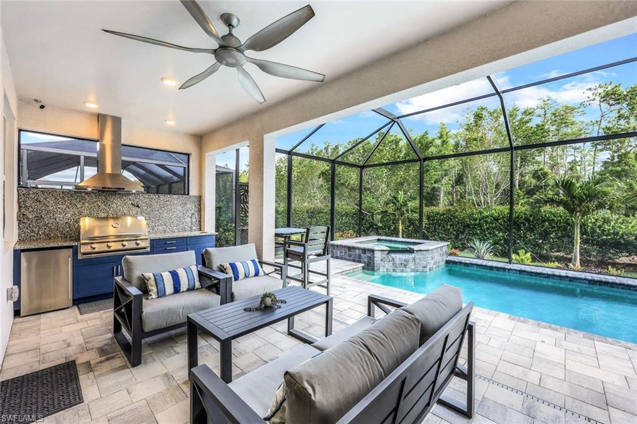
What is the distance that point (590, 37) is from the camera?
1946 mm

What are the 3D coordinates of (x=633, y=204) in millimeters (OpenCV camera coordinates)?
(6527, -148, 5676)

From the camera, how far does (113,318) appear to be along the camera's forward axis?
3.14 metres

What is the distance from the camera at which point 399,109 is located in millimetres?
6391

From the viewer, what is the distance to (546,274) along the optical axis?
5895 mm

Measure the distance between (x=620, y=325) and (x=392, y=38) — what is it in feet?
15.9

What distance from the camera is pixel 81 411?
187 cm

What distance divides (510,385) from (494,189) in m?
7.05

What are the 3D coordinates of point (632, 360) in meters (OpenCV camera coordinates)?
(2.85, 1.35, 2.48)

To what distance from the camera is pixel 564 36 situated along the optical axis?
77.0 inches

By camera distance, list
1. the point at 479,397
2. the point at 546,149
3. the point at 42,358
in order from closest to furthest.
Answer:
the point at 479,397
the point at 42,358
the point at 546,149

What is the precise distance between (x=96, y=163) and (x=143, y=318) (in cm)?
373

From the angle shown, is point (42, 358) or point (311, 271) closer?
point (42, 358)

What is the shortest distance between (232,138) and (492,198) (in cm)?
728

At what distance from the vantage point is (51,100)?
13.1 feet

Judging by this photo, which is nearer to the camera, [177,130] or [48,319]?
[48,319]

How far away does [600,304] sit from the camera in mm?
4523

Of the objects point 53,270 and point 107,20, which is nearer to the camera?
point 107,20

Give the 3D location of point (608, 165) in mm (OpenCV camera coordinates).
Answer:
(6473, -1050, 6125)

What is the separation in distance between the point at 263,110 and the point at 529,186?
7.07m

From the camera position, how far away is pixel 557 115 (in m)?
6.68

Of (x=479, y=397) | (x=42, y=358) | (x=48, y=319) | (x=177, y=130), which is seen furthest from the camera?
(x=177, y=130)

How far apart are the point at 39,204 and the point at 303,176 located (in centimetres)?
515
